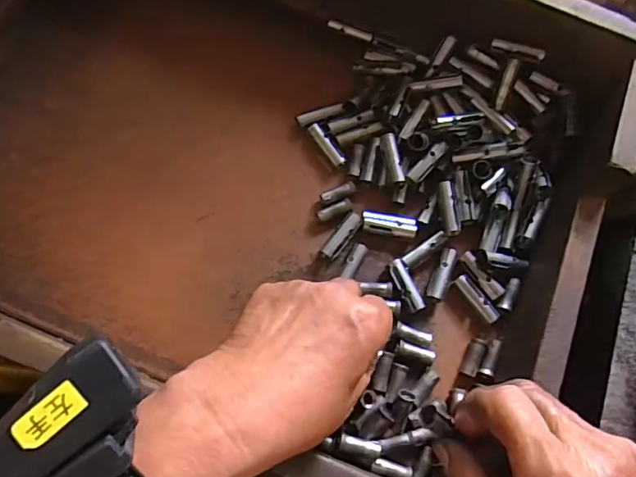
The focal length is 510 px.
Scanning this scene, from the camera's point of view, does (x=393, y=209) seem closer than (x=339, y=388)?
No

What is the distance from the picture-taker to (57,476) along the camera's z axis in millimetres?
184

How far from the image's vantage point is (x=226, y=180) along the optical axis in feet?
1.19

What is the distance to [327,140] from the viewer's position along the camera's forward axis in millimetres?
365

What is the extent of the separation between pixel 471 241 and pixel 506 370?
0.294ft

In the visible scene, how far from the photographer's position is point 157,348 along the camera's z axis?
0.32m

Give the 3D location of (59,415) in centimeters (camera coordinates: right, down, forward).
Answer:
(-9.5, 6.5, 18.5)

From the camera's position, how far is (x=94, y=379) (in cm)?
18.9

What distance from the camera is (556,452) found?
20.6 centimetres

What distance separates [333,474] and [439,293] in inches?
5.41

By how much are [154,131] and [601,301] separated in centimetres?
33.5

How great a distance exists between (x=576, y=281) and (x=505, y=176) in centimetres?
9.8

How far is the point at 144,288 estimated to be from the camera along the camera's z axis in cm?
33.5

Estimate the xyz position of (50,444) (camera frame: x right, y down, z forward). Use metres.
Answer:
(-0.096, 0.074, 0.182)

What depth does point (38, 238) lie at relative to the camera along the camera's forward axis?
346 millimetres

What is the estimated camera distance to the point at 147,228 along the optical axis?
35.0 centimetres

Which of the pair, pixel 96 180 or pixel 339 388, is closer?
pixel 339 388

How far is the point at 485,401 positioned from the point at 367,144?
0.20 m

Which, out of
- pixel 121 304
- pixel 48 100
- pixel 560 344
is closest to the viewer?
pixel 560 344

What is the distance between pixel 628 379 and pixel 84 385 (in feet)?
0.99

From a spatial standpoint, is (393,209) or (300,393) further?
(393,209)

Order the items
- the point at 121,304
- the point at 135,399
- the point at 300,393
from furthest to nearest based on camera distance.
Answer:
the point at 121,304 → the point at 300,393 → the point at 135,399

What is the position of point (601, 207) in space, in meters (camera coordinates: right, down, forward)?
(0.180, -0.020, 0.321)
